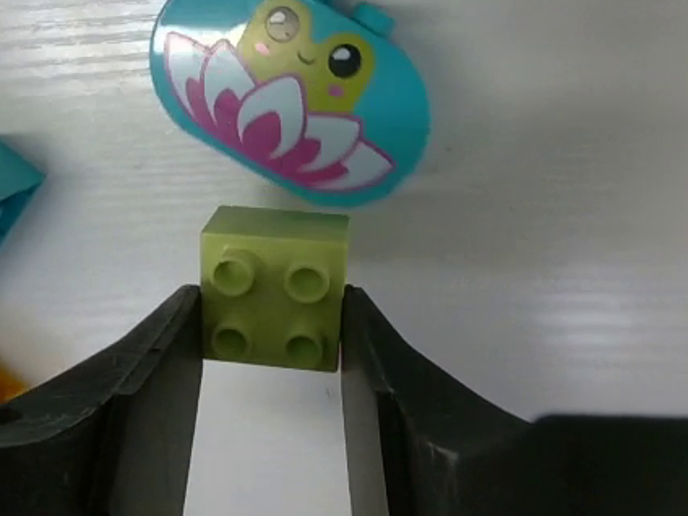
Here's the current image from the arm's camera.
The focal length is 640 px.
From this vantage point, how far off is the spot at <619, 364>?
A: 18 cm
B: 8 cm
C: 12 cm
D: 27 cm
A: 18 cm
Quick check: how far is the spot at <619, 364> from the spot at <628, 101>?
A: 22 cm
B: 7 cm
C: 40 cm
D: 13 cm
B: 7 cm
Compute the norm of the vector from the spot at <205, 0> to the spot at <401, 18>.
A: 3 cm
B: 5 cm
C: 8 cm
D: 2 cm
B: 5 cm
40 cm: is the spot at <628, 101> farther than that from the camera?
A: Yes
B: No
B: No
